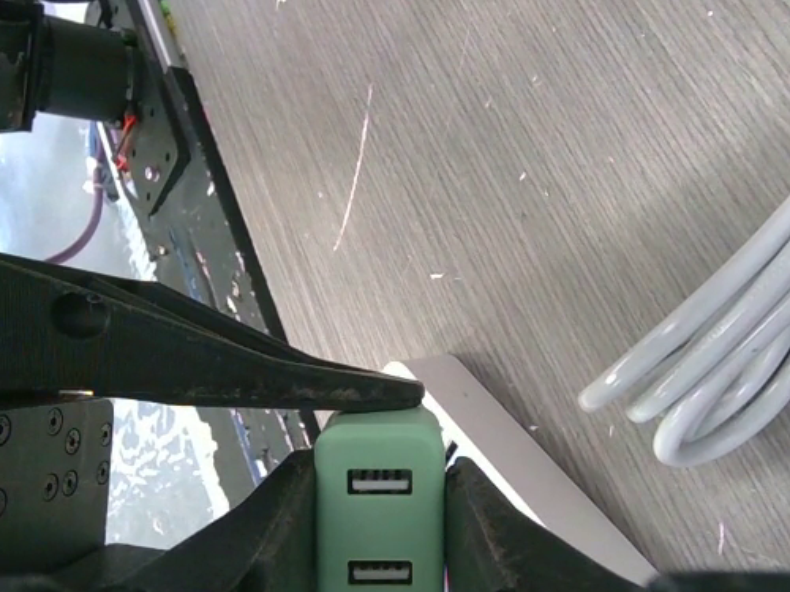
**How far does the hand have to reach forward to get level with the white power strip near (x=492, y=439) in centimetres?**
6.4

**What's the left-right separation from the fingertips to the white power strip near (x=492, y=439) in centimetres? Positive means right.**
4.0

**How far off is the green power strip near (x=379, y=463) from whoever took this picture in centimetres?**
13.0

